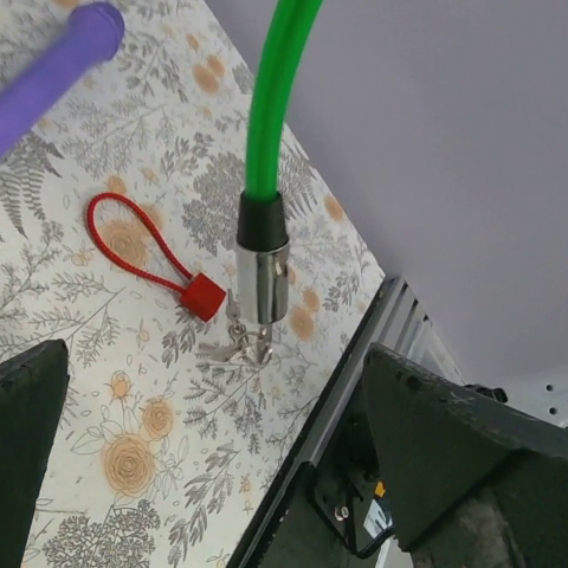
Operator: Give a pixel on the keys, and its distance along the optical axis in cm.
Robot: <240, 347>, 46.6 cm
